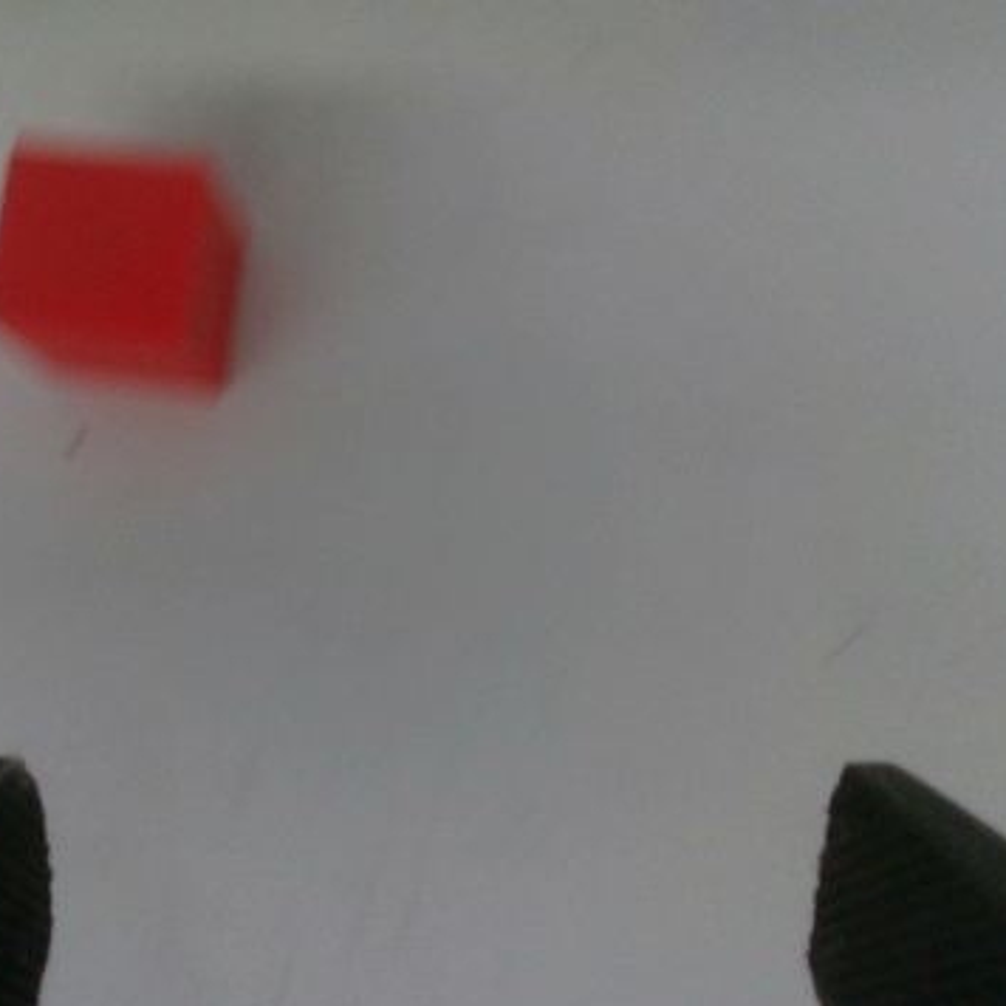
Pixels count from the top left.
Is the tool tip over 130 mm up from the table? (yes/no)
Yes
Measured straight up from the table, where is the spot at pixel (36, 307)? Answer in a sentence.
Relative to the table, the height of the spot at pixel (36, 307) is 67 mm.
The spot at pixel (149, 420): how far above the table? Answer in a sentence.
Measured up from the table, the spot at pixel (149, 420) is at 0 mm.
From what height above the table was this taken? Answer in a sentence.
The camera is 349 mm above the table.
